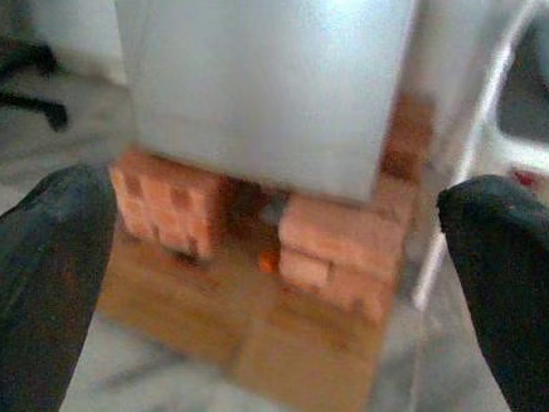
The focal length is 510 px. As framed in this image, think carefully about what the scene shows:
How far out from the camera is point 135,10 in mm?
773

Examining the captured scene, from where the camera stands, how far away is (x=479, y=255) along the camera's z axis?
9.2cm

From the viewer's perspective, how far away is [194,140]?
907mm

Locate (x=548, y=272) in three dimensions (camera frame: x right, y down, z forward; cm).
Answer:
(3.8, 0.9, 7.4)

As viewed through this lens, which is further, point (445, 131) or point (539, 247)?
point (445, 131)

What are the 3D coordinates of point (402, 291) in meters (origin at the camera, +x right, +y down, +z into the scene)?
(0.243, 0.163, 1.017)

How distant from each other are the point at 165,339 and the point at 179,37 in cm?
51.6

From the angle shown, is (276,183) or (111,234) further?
(276,183)

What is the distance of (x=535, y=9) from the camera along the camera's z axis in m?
0.662

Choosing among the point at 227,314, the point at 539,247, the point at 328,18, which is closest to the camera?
the point at 539,247

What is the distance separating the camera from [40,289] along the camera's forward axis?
6.8 centimetres

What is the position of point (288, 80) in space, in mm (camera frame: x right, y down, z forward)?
(21, -190, 761)

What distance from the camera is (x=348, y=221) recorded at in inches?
34.88

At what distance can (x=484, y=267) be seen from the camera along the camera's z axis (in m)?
0.090

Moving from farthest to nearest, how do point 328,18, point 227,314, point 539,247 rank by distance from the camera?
point 227,314
point 328,18
point 539,247

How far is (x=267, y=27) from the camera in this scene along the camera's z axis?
0.711m

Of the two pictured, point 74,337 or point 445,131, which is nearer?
point 74,337

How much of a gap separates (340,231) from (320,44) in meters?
0.318

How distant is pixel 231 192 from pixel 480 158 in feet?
1.535

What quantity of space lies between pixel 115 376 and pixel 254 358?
239mm

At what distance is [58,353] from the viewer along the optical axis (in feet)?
0.256

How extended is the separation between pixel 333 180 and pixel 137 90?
1.234 feet
